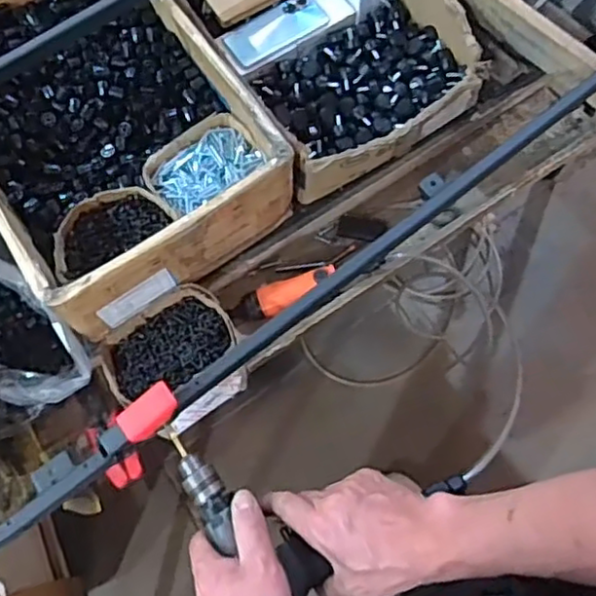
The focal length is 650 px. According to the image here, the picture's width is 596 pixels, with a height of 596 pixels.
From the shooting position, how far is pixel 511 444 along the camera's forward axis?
1.49m

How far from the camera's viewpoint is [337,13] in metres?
0.98

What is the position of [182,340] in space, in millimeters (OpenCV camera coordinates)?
(-153, 51, 876)

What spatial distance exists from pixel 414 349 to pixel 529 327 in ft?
1.15

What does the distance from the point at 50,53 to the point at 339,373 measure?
961 mm

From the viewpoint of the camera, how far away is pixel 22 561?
4.190 ft

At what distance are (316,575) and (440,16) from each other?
75.5cm

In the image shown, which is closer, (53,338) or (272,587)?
(272,587)

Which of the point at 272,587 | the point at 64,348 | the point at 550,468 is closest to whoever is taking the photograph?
the point at 272,587

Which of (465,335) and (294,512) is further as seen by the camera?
(465,335)

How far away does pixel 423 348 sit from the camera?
1.54m

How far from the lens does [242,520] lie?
0.62 meters

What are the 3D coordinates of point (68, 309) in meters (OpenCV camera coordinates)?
(-0.265, 0.010, 0.758)

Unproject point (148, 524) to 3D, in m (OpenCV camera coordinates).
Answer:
(-0.316, 0.461, 1.464)

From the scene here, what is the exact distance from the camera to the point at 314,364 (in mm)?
1572

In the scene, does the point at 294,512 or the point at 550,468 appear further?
the point at 550,468

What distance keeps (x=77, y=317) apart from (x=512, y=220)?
1.21 metres

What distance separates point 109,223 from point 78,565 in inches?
33.44

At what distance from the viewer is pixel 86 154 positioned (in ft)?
3.02

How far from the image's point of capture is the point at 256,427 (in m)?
1.55

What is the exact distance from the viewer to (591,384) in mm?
1652

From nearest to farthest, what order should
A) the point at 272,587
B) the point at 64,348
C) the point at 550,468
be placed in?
the point at 272,587 → the point at 64,348 → the point at 550,468

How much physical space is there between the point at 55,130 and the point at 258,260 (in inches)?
13.93
